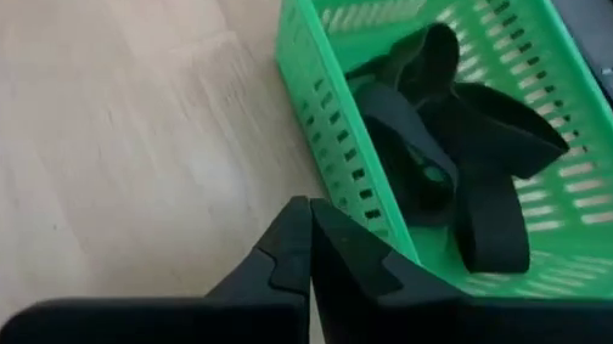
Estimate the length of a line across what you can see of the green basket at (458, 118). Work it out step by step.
Physical size: about 12.1 cm
Opposite edges: (327, 189), (578, 54)
Apparent size = sqrt((578 - 327)^2 + (189 - 54)^2) = 285 px
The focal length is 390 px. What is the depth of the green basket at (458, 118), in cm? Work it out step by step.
Depth = focal length * physical size / apparent size = 390 * 12.1 / 285 = 16.6 cm
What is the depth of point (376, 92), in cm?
14.6
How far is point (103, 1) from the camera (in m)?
0.168
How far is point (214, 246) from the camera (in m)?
0.151
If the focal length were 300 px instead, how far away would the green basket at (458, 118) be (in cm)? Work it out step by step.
Depth = focal length * physical size / apparent size = 300 * 12.1 / 285 = 12.7 cm
